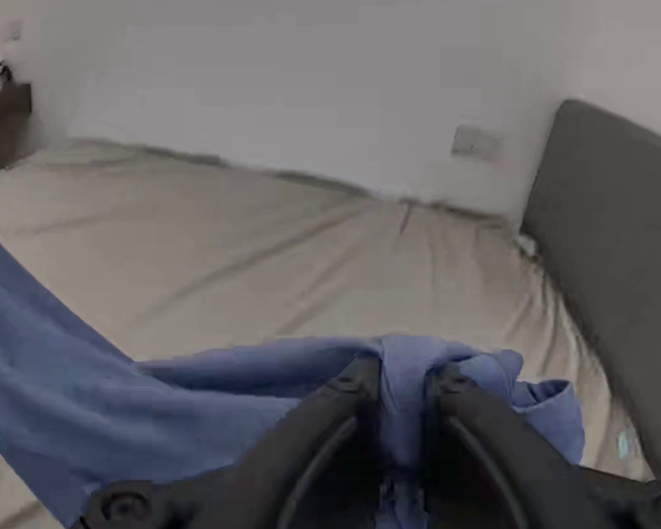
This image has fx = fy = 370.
What's the z-distance of the spot at (574, 209) from the camera, in m? A rough figure will do. Format: JSON
Answer: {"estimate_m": 0.85}
the depth at the spot at (496, 168), in m? A rough figure will do. Format: JSON
Answer: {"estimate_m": 1.17}
Estimate the distance that separates the spot at (433, 205) and the spot at (469, 97). (in m) A rough figure will do. Format: JSON
Answer: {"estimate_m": 0.42}
Need depth of the spot at (646, 158) from the camera. (in m) A rough figure will do. Format: JSON
Answer: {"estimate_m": 0.56}
For my depth test, please say which of the spot at (469, 97) and the spot at (135, 118) is the farther object. Format: JSON
Answer: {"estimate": "spot at (135, 118)"}
Estimate the real-world distance between the spot at (281, 94) and the spot at (646, 158). (in m) A rough figure will do. Format: JSON
Answer: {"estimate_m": 1.10}
From the camera, how far is the spot at (281, 94), in m? A rough figure will do. Format: JSON
Answer: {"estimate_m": 1.15}
Tell me the distance between the spot at (135, 118) and the spot at (574, 209). (in m) A rough figure will do. Format: JSON
Answer: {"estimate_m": 1.59}
